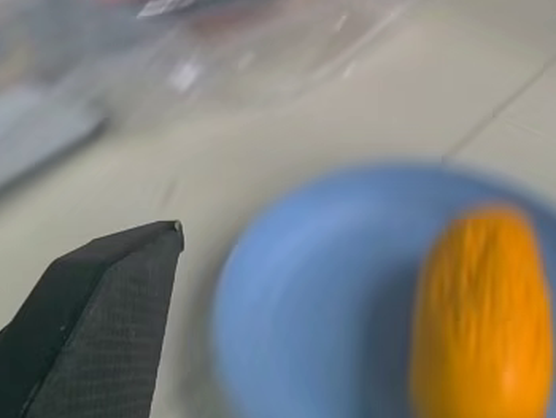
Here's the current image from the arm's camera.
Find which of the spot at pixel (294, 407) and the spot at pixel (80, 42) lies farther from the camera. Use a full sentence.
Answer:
Of the spot at pixel (294, 407) and the spot at pixel (80, 42), the one with the larger depth is the spot at pixel (80, 42).
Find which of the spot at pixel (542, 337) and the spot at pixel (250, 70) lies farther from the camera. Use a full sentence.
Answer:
Of the spot at pixel (542, 337) and the spot at pixel (250, 70), the one with the larger depth is the spot at pixel (250, 70).
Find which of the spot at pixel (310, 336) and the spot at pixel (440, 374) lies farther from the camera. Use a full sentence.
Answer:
Of the spot at pixel (310, 336) and the spot at pixel (440, 374), the one with the larger depth is the spot at pixel (310, 336).
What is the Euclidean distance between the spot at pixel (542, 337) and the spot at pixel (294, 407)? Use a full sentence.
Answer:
The spot at pixel (542, 337) and the spot at pixel (294, 407) are 0.098 m apart.
